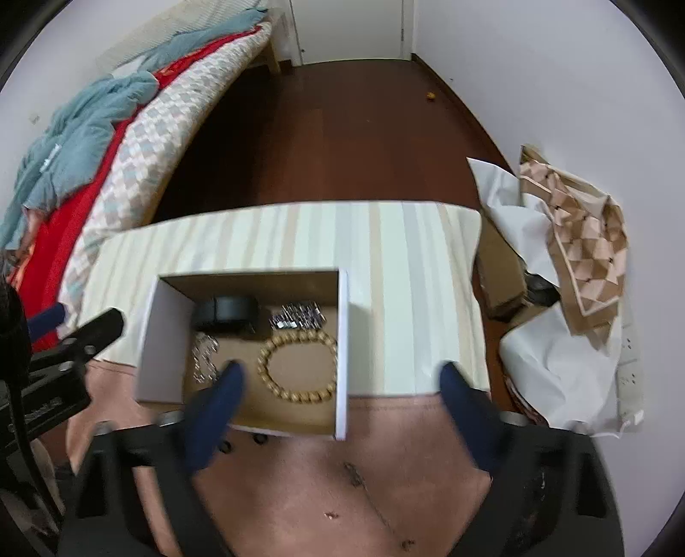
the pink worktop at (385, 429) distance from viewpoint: 21 cm.
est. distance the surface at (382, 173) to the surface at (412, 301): 82 cm.
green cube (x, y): No green cube visible.
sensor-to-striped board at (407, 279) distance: 26 cm.
